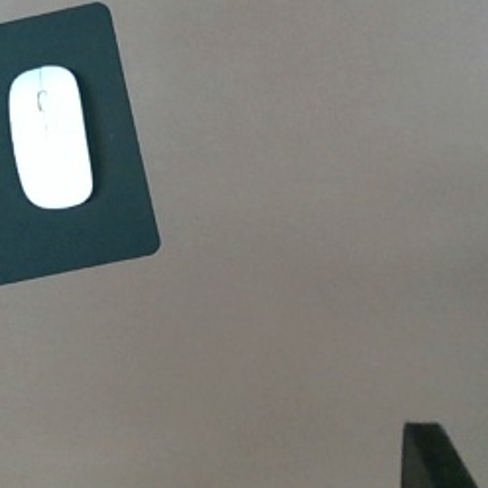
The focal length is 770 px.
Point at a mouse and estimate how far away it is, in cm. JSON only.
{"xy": [46, 101], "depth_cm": 60.9}
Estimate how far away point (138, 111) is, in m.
0.62
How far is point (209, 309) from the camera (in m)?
0.63
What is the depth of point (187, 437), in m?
0.64
